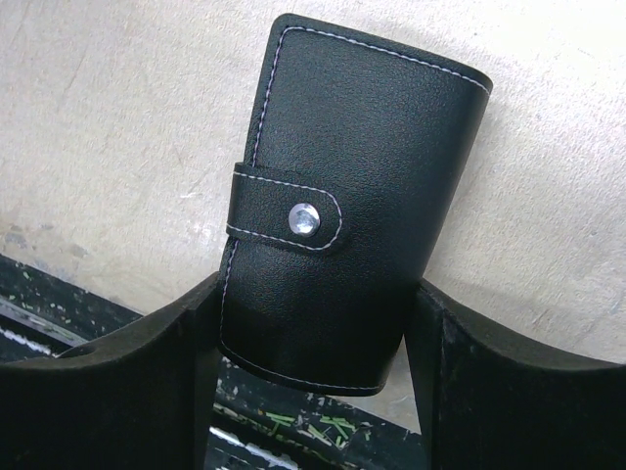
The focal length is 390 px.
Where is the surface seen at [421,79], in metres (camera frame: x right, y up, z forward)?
(0.028, 0.044, 0.104)

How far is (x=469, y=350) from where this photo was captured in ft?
0.260

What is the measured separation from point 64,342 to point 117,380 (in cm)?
17.1

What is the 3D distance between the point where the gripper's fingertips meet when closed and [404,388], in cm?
6.1

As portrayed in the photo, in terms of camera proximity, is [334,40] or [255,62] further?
[255,62]

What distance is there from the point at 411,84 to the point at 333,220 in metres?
0.043

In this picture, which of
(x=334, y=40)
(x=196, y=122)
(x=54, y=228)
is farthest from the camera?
(x=54, y=228)

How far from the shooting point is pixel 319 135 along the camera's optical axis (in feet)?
0.349

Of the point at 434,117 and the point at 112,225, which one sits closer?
the point at 434,117

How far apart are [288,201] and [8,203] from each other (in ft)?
0.541

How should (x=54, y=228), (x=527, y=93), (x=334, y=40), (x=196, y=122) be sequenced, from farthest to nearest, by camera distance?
(x=54, y=228), (x=196, y=122), (x=527, y=93), (x=334, y=40)

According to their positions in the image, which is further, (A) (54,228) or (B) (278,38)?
(A) (54,228)

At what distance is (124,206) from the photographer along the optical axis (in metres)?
0.173

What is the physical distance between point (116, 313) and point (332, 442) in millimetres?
122

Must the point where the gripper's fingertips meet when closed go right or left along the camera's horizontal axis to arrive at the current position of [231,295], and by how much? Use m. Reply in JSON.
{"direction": "left", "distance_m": 0.026}

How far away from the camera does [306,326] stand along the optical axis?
4.50 inches

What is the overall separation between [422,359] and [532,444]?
0.178ft

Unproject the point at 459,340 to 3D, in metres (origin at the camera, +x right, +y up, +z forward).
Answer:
(0.031, -0.022, 0.086)

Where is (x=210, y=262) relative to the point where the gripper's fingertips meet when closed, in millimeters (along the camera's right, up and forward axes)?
(-47, 6, 20)

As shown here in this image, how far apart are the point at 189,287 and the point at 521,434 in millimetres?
145

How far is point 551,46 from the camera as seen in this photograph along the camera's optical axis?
127 millimetres

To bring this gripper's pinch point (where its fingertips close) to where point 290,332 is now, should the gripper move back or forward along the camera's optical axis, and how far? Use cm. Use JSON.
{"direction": "back", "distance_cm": 3.5}

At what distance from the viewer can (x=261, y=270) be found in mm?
113

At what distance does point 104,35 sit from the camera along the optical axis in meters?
0.159

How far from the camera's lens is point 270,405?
183 mm

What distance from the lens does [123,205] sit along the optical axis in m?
0.173

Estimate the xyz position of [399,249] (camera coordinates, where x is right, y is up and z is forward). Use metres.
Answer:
(0.023, -0.003, 0.113)
